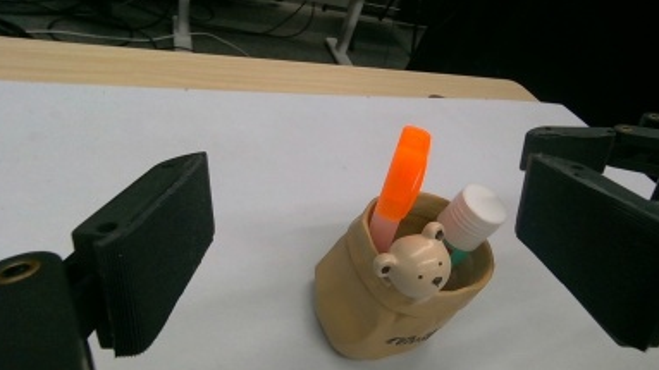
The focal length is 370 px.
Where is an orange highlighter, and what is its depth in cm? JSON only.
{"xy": [405, 176], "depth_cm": 16.2}
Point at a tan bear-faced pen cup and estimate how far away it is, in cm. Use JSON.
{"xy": [377, 322], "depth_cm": 18.9}
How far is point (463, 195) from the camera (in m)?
0.19
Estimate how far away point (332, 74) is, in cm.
48.9
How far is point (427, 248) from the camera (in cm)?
15.9
